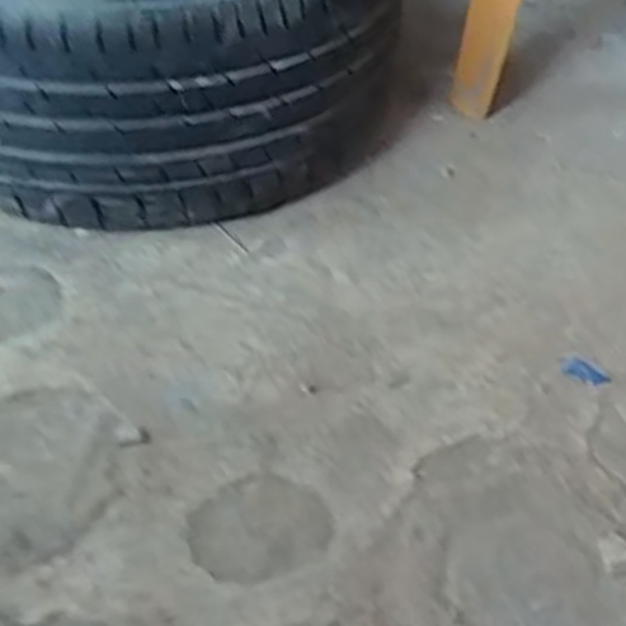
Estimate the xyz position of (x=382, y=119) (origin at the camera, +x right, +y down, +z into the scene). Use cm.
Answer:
(8.5, -23.6, 108.5)

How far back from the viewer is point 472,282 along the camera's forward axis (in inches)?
37.17

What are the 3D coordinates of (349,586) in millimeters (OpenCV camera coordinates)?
(28, 198, 684)

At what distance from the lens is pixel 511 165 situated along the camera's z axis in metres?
1.089

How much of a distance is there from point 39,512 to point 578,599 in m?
0.409

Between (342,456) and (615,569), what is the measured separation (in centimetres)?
22.9

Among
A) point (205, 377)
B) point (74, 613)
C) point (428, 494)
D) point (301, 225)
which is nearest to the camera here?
point (74, 613)

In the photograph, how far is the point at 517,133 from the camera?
1142 millimetres

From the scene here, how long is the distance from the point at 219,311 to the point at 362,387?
6.61 inches

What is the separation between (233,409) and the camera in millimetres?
802

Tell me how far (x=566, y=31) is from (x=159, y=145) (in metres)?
0.727

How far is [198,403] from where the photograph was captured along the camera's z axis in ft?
2.646

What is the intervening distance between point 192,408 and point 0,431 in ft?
0.516

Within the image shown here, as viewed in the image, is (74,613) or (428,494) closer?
(74,613)

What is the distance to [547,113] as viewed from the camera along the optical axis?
1.179 metres

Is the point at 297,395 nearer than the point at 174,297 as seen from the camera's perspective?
Yes

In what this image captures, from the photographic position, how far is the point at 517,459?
30.44 inches

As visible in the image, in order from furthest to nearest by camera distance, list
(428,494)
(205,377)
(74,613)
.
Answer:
(205,377), (428,494), (74,613)

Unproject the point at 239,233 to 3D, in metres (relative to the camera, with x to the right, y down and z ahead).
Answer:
(-0.081, -0.088, 0.992)

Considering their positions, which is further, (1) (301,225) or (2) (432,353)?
(1) (301,225)

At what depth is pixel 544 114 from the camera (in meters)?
1.174

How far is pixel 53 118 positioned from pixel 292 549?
46.0 centimetres

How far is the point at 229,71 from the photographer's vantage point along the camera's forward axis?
0.861m
